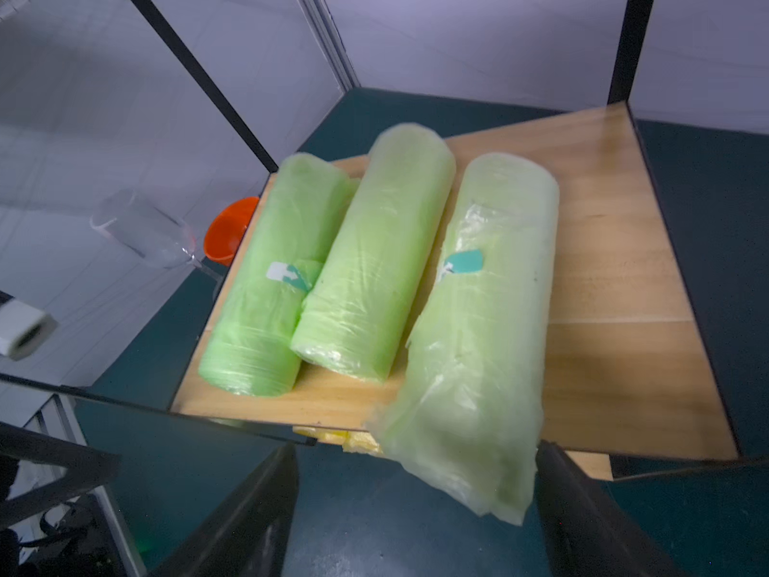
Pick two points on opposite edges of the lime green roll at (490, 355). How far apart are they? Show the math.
Actual span ≈ 14.1 cm
Opposite edges: (441, 489), (555, 182)
Span in pixels = √((555 - 441)² + (489 - 182)²) = 327 px
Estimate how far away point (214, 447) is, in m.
0.383
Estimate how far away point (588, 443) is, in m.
0.132
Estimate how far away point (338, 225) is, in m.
0.210
